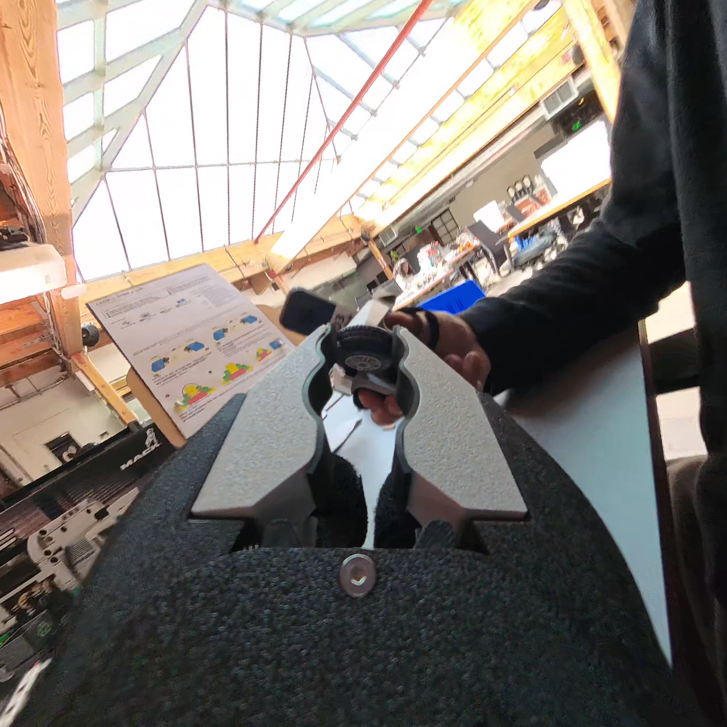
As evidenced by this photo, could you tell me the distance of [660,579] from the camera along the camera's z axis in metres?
0.137

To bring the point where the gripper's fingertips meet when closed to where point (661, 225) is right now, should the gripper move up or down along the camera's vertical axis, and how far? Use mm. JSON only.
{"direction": "up", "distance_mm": 109}

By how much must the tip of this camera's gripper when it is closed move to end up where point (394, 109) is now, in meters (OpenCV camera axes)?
(0.502, -4.071, 4.748)

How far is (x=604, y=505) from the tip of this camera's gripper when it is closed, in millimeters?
174

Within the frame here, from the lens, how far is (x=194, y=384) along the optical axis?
60.9 centimetres

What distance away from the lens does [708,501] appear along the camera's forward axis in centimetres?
20.3

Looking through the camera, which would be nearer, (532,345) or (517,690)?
(517,690)

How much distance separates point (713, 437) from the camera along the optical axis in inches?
9.07

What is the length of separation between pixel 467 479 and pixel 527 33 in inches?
286.89

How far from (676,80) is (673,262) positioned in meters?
0.165

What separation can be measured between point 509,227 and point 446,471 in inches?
220.57

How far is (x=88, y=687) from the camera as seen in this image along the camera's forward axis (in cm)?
4.0

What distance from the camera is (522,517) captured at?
6.2 cm

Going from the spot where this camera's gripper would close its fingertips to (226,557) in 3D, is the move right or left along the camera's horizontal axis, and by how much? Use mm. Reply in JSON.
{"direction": "left", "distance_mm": 24}

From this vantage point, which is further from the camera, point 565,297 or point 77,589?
point 77,589

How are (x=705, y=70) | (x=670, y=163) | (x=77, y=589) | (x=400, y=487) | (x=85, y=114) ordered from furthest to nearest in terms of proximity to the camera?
1. (x=85, y=114)
2. (x=77, y=589)
3. (x=670, y=163)
4. (x=705, y=70)
5. (x=400, y=487)

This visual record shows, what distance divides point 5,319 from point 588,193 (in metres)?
6.948

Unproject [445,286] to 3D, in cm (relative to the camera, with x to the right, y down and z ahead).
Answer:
(114.3, -106.4, 423.2)

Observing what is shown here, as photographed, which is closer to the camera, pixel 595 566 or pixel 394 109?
pixel 595 566

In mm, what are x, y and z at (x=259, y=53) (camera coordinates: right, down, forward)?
(-1583, -4709, 4629)

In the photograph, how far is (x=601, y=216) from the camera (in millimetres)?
327

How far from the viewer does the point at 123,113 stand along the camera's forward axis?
13.499 ft

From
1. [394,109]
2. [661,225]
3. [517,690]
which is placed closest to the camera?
[517,690]

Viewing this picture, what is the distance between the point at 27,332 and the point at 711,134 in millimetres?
7140

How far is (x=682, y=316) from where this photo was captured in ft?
3.550

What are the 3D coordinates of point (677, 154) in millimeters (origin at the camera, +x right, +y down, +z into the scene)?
(205, -136, 199)

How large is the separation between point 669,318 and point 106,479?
65.13 inches
